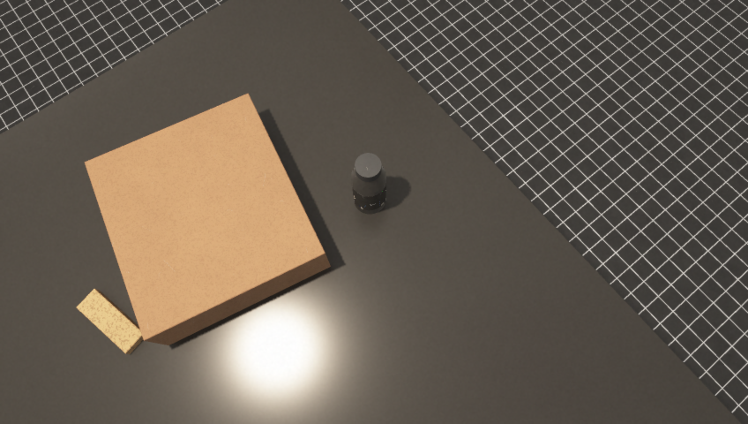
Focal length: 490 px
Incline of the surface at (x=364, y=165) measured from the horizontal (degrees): 0 deg
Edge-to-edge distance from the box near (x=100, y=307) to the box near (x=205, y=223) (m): 0.018 m
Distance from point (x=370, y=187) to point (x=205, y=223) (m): 0.195 m
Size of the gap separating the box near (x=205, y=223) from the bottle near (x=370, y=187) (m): 0.063 m
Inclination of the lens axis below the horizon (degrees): 71 deg
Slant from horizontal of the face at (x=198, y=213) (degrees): 0 deg
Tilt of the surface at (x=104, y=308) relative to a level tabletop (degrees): 0 deg
